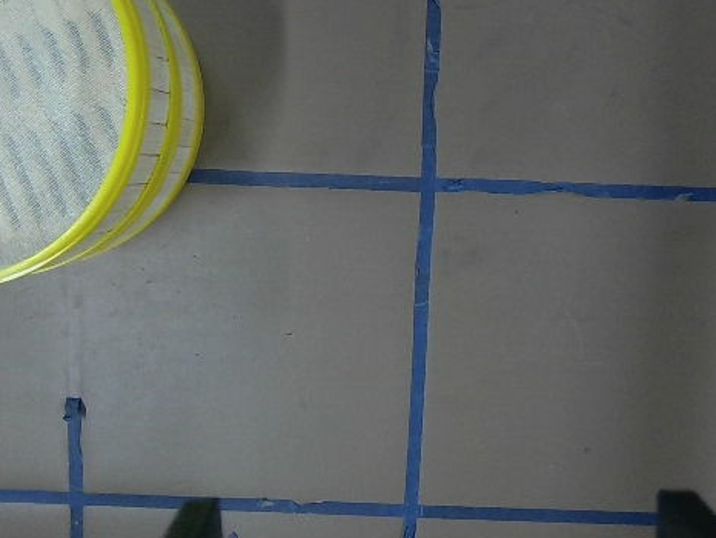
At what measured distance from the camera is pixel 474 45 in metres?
0.472

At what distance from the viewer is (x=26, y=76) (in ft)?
1.315

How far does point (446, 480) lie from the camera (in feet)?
1.705

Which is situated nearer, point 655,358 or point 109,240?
point 109,240

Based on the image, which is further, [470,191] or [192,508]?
[470,191]

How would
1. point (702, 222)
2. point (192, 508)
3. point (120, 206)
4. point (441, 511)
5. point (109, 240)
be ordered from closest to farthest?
point (192, 508)
point (120, 206)
point (109, 240)
point (702, 222)
point (441, 511)

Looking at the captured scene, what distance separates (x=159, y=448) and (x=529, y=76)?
1.218ft

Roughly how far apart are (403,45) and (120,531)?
15.93 inches

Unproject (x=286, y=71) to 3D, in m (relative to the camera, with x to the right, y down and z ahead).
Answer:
(-0.048, -0.134, 0.480)

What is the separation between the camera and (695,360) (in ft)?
1.639

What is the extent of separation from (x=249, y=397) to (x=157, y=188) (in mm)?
168

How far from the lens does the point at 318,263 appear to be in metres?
0.499

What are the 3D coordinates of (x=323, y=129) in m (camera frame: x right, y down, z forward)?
(-0.024, -0.095, 0.485)

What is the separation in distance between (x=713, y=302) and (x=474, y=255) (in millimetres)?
173

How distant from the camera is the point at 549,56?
1.547 ft

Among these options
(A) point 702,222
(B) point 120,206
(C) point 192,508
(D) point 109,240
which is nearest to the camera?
(C) point 192,508

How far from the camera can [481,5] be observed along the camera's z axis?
46.8cm

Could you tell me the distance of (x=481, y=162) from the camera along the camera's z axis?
484 millimetres

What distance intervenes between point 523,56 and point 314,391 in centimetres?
27.5

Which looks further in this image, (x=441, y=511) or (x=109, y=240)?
(x=441, y=511)

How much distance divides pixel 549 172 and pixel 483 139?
0.169 ft

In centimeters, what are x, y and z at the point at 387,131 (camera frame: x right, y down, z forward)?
(2.1, -9.4, 48.4)

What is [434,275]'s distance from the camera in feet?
1.633
